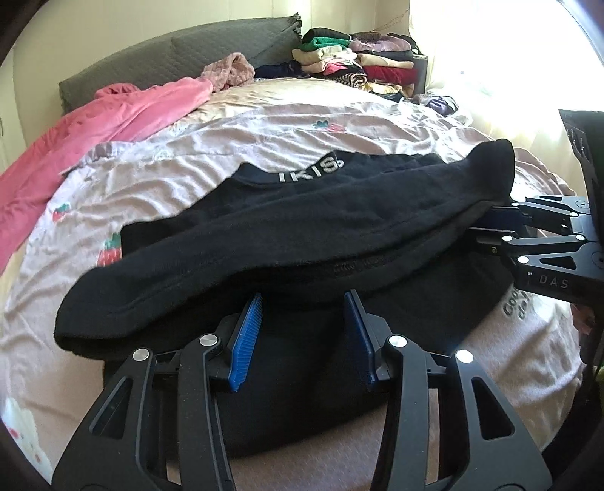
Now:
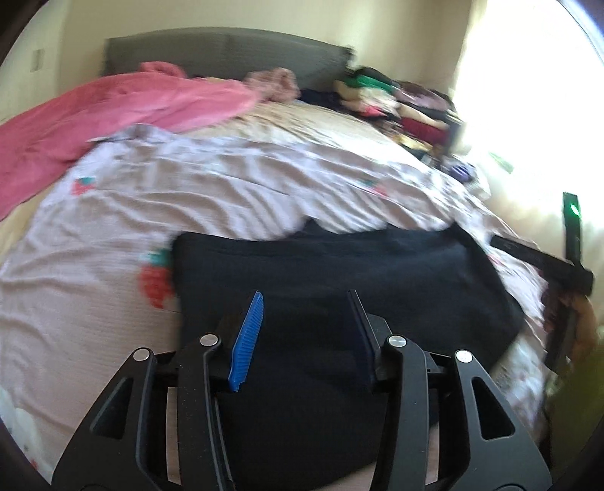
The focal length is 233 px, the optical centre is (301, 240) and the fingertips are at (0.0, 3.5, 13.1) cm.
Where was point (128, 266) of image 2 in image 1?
[91, 257]
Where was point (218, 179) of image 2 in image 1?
[166, 162]
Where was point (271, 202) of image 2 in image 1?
[214, 165]
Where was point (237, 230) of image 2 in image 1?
[179, 197]
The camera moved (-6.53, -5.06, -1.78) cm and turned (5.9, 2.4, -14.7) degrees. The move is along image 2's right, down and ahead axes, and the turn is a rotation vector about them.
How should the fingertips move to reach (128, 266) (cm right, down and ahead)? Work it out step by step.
Same point in image 1: (91, 257)
Lens distortion: too large to triangulate
Depth by eye ≈ 18.5 cm
Right of the camera ≈ -17.4 cm
Down from the camera ≈ 2.6 cm
Offset = (right, down, depth) − fingertips = (-17.4, 2.6, 18.5) − (0.0, 3.5, 13.1) = (-17.4, -0.9, 5.4) cm
If I closed now, would that point be between the fingertips? no
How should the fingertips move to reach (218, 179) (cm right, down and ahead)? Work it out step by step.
Same point in image 1: (166, 162)
Lens distortion: too large to triangulate
Depth by eye ≈ 32.6 cm
Right of the camera ≈ -12.5 cm
Down from the camera ≈ -9.2 cm
Offset = (right, down, depth) − fingertips = (-12.5, -9.2, 32.6) − (0.0, 3.5, 13.1) = (-12.5, -12.7, 19.5) cm
If I closed now, would that point be between the fingertips? no
